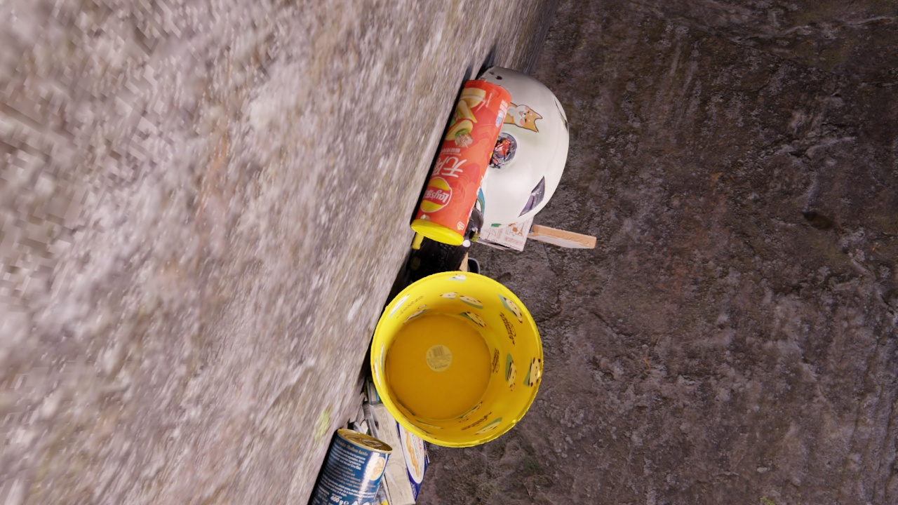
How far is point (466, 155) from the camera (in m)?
0.816
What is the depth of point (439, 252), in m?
0.915
